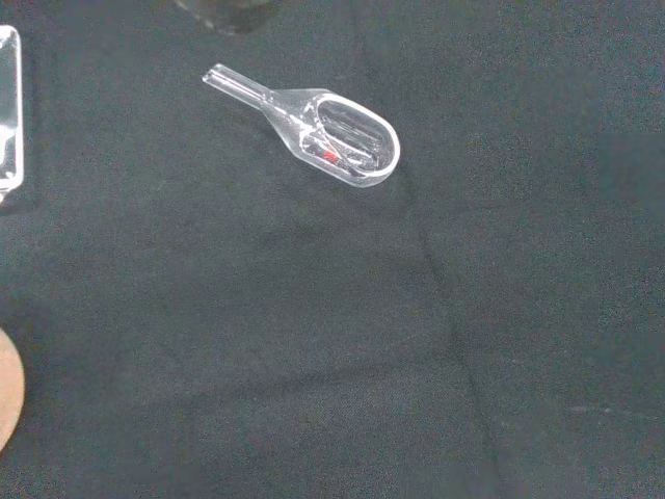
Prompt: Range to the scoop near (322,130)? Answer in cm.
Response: 30.8 centimetres.

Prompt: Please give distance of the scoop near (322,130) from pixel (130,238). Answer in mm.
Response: 103 millimetres.

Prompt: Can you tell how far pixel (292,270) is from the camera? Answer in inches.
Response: 11.5 inches.

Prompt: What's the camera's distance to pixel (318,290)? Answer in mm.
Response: 289 millimetres.

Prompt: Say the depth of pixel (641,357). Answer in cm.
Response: 29.3 centimetres.

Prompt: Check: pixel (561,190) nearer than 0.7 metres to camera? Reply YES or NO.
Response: YES.

